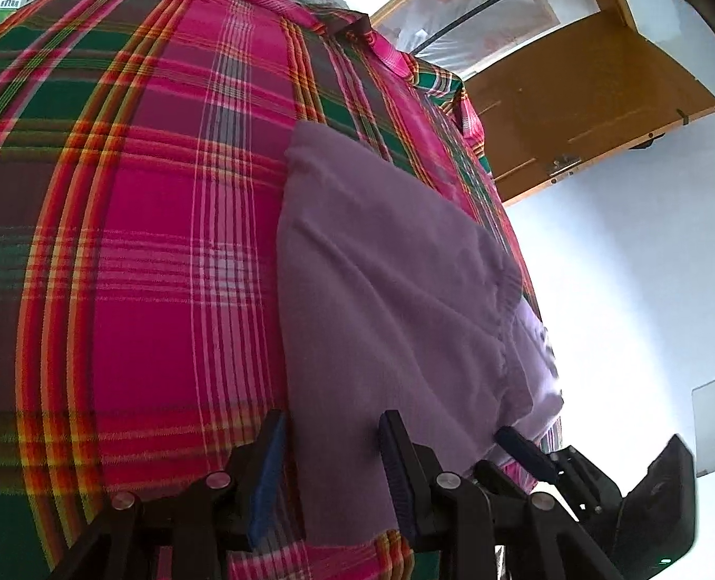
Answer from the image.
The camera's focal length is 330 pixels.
From the camera's point of view, is the spot at (294, 487) or the spot at (81, 263) farther away? -> The spot at (294, 487)
If I'm looking through this camera, how far away is the spot at (608, 323)? -> 116.5 cm
How far away from the viewer does the spot at (548, 401) sit? -> 35.5 cm
Which is closer to where the photo was taken from, the spot at (260, 267) or the spot at (238, 104)? -> The spot at (260, 267)
At what distance from the camera does the spot at (361, 79) appear? -> 34.8 cm
Length of the straight line joining the spot at (260, 267) and the spot at (608, 323)? -> 159.2 cm
